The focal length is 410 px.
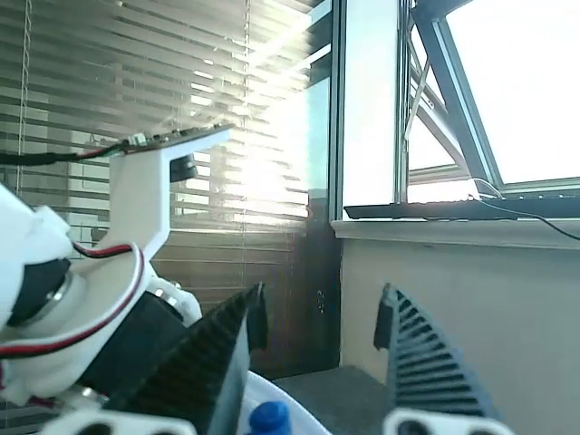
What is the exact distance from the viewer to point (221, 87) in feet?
2.499

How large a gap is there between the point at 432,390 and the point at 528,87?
937mm

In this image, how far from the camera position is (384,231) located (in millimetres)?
678

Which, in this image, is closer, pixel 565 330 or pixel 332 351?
pixel 565 330

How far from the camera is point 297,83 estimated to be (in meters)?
0.838

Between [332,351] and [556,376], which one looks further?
[332,351]

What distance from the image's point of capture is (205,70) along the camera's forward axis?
0.749 m

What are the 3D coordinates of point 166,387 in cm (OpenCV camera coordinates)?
(-2.8, 3.5, 8.5)

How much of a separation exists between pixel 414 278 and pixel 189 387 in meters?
0.590

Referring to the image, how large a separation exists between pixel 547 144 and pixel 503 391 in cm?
54.2

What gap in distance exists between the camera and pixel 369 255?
2.395ft

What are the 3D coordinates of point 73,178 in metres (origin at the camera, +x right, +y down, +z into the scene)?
(-0.350, -0.060, 0.630)

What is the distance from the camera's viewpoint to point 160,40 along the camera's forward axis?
0.711m

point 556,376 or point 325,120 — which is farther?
point 325,120

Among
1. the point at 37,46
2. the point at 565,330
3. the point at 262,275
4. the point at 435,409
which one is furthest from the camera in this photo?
the point at 262,275

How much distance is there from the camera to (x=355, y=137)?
0.846m

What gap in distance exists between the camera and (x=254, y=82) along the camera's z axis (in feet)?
2.602

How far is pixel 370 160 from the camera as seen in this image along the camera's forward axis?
857 mm

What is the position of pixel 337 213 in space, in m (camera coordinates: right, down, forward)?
(0.072, -0.009, 0.824)

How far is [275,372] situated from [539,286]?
0.486 m

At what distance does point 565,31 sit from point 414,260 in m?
0.544

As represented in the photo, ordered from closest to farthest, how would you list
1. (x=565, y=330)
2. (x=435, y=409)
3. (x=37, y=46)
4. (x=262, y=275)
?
1. (x=435, y=409)
2. (x=565, y=330)
3. (x=37, y=46)
4. (x=262, y=275)

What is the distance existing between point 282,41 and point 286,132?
188 mm
